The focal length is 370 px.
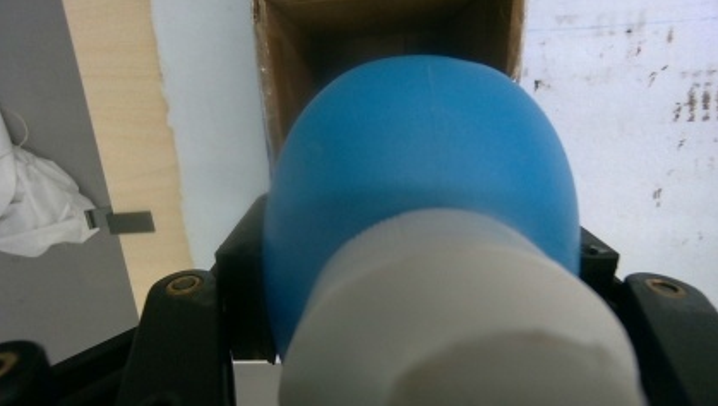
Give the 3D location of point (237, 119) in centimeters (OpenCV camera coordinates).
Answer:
(-10.5, -7.2, 32.0)

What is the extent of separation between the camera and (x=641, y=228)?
326mm

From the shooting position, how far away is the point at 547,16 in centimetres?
28.4

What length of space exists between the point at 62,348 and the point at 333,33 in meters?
1.485

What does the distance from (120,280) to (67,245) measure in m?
0.182

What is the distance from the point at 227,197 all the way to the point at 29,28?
1061 millimetres

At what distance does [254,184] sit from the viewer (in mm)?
335

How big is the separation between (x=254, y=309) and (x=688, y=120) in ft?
1.224

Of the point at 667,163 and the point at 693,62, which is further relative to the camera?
the point at 667,163

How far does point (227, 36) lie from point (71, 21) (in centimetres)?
13.5

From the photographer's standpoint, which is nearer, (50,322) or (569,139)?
(569,139)

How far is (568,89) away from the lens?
0.297 m

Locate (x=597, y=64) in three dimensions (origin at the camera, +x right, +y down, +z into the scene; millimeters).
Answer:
(188, -110, 291)

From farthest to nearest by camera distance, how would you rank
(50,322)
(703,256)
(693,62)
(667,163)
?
(50,322) → (703,256) → (667,163) → (693,62)

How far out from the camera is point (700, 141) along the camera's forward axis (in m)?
0.304

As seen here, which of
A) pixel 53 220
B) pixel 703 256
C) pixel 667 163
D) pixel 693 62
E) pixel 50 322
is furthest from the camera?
pixel 50 322

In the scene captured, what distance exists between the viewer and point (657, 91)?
0.968ft

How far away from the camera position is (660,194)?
317 mm

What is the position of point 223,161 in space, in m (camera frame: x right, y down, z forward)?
(-0.120, -0.037, 0.330)

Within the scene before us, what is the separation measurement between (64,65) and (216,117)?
3.224 ft

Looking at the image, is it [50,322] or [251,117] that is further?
[50,322]

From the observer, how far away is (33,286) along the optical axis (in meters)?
1.158

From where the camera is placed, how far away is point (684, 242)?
0.328 m
